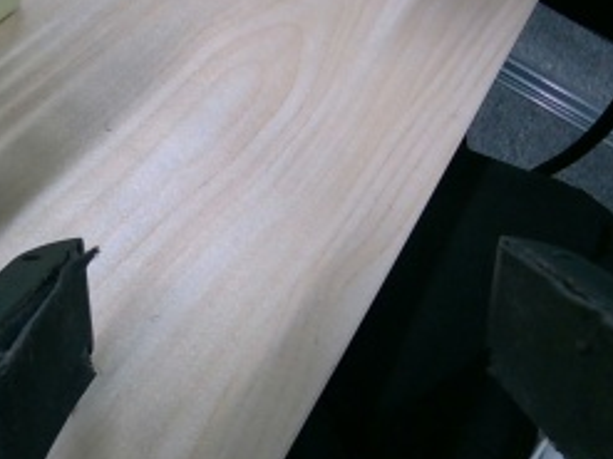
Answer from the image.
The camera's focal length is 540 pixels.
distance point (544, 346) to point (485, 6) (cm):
17
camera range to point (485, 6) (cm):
20
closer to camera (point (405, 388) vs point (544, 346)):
point (544, 346)
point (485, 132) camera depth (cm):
119
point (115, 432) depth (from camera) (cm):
10
